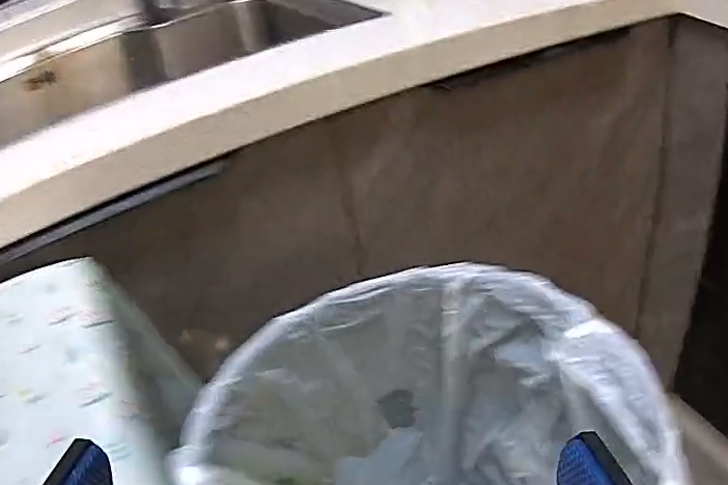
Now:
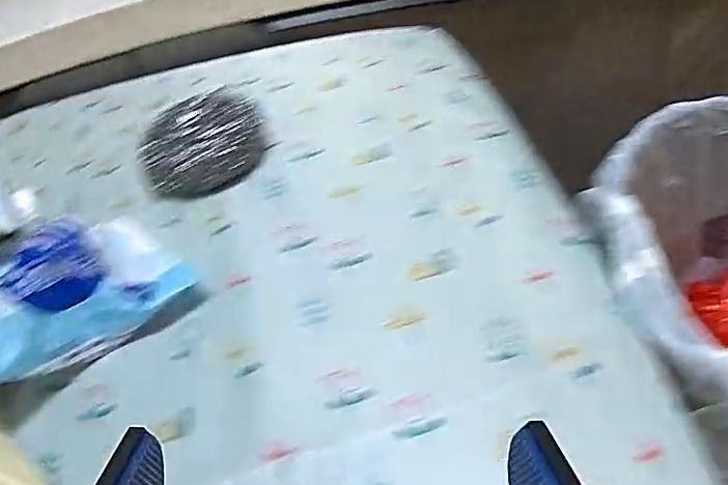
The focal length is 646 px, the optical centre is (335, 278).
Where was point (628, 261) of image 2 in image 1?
out of view
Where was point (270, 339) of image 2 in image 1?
out of view
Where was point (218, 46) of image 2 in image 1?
out of view
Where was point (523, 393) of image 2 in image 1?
out of view
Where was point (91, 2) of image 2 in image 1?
out of view
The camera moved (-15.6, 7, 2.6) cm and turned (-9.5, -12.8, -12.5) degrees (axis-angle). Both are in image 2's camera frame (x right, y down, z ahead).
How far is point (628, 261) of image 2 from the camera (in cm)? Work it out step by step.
Same point in image 1: out of view, so can't triangulate
Depth: about 26.9 cm
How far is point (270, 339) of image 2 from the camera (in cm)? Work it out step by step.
Same point in image 1: out of view, so can't triangulate
Depth: about 27.8 cm
